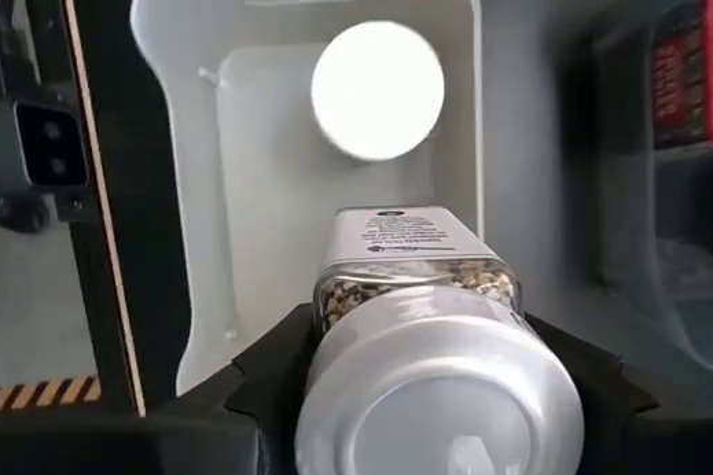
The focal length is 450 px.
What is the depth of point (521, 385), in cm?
7.0
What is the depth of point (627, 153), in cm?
24.4
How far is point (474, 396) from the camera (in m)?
0.071
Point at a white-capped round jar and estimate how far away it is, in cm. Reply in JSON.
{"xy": [443, 409], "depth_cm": 7.1}
